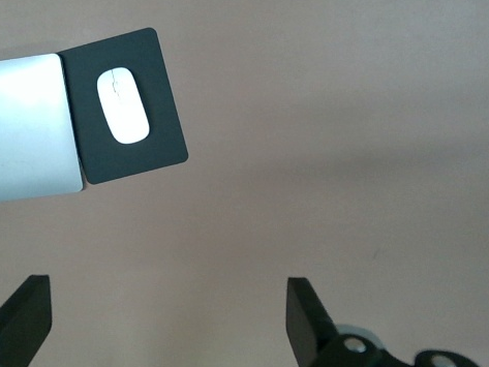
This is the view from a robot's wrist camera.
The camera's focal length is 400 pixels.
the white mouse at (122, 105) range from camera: 590 millimeters.
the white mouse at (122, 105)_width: 58 millimeters.
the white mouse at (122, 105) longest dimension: 112 millimeters.
